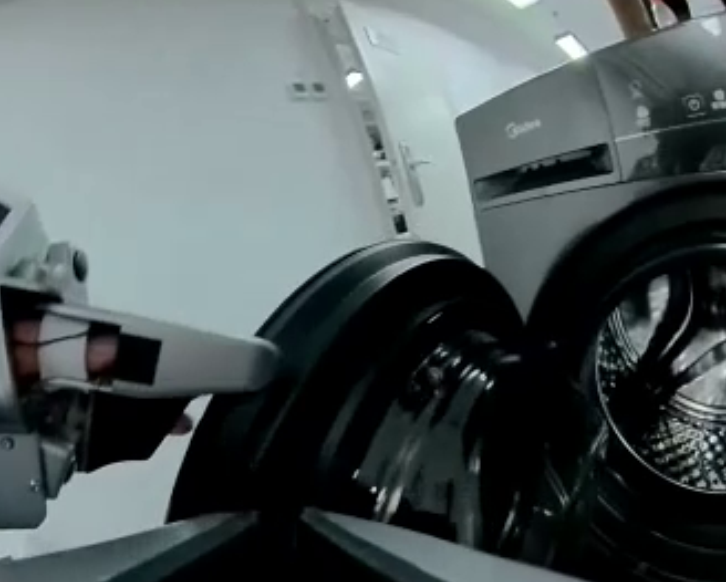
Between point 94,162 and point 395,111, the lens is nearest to point 94,162.
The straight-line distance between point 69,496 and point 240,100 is 169 centimeters.
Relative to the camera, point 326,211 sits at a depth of 154 centimeters.
